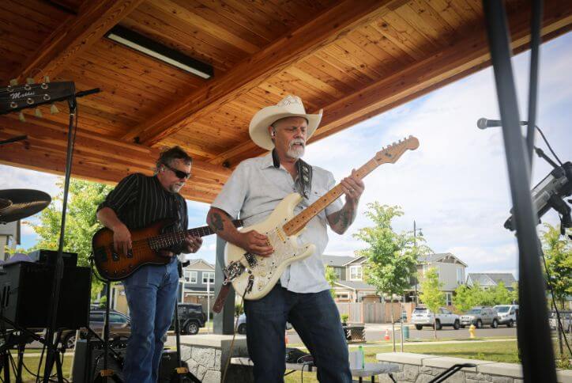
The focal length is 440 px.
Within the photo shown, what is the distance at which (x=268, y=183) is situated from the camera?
2607 millimetres

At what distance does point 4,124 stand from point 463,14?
5569mm

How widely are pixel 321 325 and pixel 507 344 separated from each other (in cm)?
1519

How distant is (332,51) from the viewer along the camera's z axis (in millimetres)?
4898

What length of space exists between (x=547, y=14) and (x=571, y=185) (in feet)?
6.46

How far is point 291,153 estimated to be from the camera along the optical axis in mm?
2664

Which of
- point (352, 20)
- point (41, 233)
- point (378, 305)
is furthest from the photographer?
point (378, 305)

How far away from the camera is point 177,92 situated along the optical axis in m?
5.84

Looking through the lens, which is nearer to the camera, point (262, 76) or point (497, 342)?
point (262, 76)

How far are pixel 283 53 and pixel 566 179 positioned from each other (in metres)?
2.80

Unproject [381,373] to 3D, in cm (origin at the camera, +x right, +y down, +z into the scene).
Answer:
(89, 170, 412)

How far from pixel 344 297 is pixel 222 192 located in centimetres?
5035

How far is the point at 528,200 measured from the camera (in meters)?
0.46

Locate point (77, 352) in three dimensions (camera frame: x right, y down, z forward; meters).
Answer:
(-2.17, 1.68, 4.59)

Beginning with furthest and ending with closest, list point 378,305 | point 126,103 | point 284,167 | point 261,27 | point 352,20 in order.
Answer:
point 378,305, point 126,103, point 261,27, point 352,20, point 284,167

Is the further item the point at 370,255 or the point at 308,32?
the point at 370,255

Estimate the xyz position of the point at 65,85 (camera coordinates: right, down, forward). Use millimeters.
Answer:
(-1690, -813, 3363)

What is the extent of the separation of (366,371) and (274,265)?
223 centimetres

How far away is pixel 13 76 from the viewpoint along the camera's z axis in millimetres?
5238

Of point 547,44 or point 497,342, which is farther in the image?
point 497,342

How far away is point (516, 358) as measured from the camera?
934cm

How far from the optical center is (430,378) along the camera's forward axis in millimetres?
4668

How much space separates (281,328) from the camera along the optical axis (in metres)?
2.23
